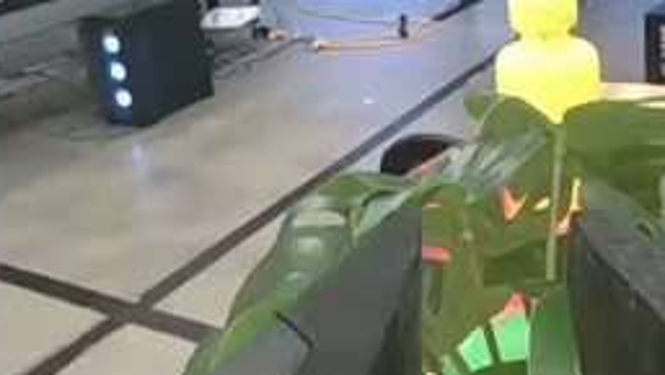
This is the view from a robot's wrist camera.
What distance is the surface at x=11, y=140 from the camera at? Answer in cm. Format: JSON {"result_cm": 383.4}
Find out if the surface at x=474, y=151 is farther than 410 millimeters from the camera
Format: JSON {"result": false}
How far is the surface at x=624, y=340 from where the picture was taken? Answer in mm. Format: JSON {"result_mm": 83}
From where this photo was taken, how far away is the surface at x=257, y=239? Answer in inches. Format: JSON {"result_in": 104.0}
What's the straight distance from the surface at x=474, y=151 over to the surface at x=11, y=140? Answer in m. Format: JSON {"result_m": 3.887}
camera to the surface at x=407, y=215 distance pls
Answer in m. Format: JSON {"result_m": 0.105}
